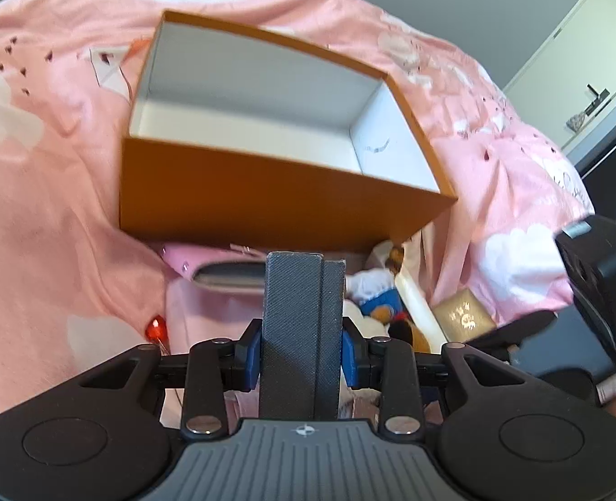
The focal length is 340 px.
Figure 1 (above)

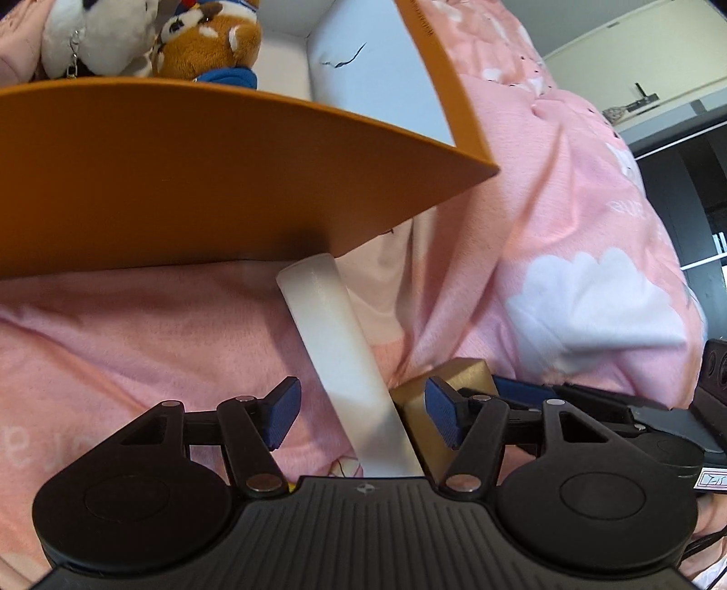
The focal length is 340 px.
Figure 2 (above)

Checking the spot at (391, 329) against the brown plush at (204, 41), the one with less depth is the brown plush at (204, 41).
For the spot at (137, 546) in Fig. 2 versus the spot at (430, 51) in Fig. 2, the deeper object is the spot at (430, 51) in Fig. 2.
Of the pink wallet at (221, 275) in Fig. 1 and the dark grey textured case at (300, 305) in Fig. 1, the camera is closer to the dark grey textured case.
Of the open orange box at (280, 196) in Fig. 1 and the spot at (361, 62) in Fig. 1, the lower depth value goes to the open orange box at (280, 196) in Fig. 1.
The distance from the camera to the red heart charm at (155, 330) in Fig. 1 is 22.4 centimetres.
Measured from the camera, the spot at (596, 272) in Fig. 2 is 19.2 centimetres away.
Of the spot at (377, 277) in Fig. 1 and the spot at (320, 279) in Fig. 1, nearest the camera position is the spot at (320, 279) in Fig. 1.
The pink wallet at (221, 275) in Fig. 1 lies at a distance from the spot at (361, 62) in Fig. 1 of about 32.2 centimetres.
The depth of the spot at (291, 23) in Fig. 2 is 20.2 centimetres.
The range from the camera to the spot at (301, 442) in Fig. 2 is 16.1 centimetres.
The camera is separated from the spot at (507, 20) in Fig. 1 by 165.7 centimetres.
